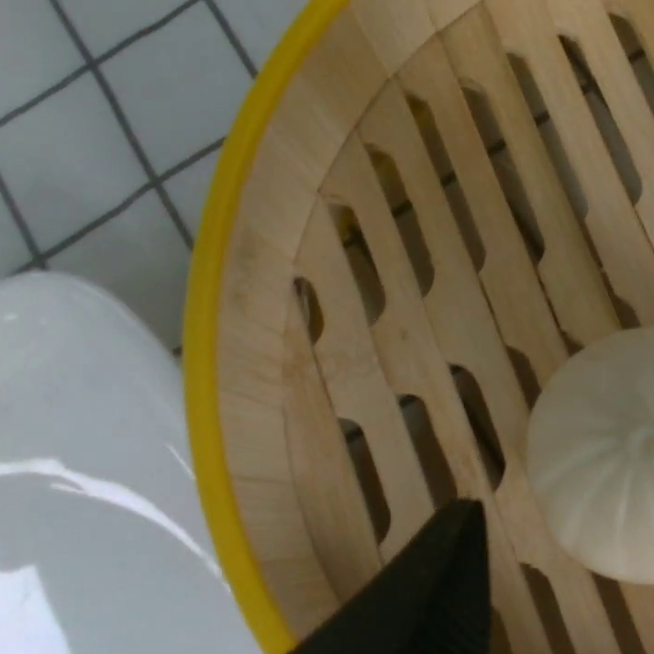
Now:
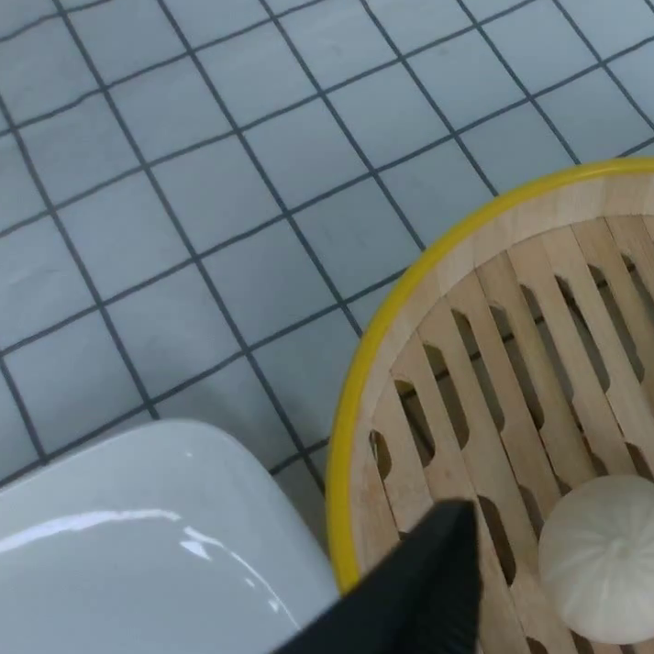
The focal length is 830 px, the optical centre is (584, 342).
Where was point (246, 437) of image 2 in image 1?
[158, 297]
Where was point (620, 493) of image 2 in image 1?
[649, 355]
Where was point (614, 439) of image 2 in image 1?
[647, 274]
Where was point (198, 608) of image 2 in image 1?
[102, 523]
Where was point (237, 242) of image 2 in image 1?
[141, 38]
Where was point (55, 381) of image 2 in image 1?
out of view
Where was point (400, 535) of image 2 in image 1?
[332, 423]
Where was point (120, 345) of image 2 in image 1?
[4, 185]
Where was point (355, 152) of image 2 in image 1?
out of view
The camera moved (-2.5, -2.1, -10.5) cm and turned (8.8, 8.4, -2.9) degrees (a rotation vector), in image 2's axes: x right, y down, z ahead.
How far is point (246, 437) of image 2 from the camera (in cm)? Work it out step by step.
Match in image 1: (158, 297)
Lens distortion: small
Without the rotation = (158, 297) rotated by (-8.8, -8.4, 2.9) degrees = (-11, 400)
Parallax in x = -11 - 246 = -257 px
Pixels from centre = -11 - 584 = -595 px
Depth = (focal length * move right - pixels from centre * move ahead) / parallax = (830 * (-2.5) - (-595) * (-10.5)) / (-257) = (-2075 - 6247.5) / (-257) = -8322.5 / (-257) = 32.4 cm
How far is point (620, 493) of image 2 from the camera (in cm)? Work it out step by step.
Match in image 1: (649, 355)
Lens distortion: small
Without the rotation = (649, 355) rotated by (-8.8, -8.4, 2.9) degrees = (523, 484)
Parallax in x = 523 - 620 = -97 px
Pixels from centre = 523 - 584 = -61 px
Depth = (focal length * move right - pixels from centre * move ahead) / parallax = (830 * (-2.5) - (-61) * (-10.5)) / (-97) = (-2075 - 640.5) / (-97) = -2715.5 / (-97) = 28.0 cm
